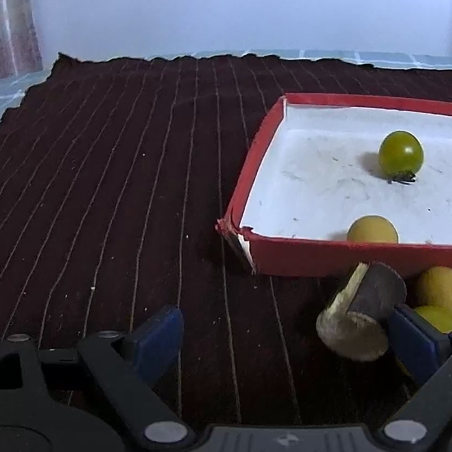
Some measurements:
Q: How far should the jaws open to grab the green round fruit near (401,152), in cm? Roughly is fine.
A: 3 cm
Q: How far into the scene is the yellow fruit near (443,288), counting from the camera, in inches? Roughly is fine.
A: 7 in
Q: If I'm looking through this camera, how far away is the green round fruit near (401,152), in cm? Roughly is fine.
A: 28 cm
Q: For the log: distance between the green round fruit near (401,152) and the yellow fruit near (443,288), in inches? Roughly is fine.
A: 5 in
